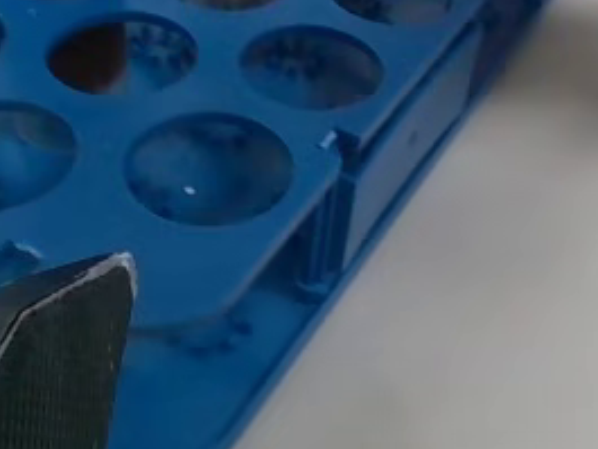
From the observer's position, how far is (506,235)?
20.6 centimetres

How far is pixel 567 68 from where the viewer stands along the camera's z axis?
256mm

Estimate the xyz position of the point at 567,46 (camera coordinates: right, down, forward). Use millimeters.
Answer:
(81, -54, 264)

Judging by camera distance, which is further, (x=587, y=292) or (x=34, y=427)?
(x=587, y=292)

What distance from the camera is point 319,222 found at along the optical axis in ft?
0.569

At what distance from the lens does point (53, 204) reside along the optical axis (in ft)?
0.479

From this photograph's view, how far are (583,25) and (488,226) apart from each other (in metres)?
0.101

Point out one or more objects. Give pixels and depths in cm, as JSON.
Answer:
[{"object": "blue rack", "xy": [161, 147], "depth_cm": 16.7}]

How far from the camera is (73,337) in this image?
3.41 inches

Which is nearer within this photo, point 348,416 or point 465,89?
point 348,416

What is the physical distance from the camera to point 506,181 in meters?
0.219

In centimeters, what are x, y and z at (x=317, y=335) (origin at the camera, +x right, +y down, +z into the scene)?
(0.4, 2.2, 18.2)

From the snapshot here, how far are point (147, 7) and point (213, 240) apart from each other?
69mm

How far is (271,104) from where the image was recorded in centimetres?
16.8

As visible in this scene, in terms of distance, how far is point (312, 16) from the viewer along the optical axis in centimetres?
19.2

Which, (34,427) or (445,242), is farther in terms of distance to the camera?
(445,242)

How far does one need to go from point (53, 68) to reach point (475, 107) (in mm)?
113

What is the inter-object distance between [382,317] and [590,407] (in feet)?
0.149
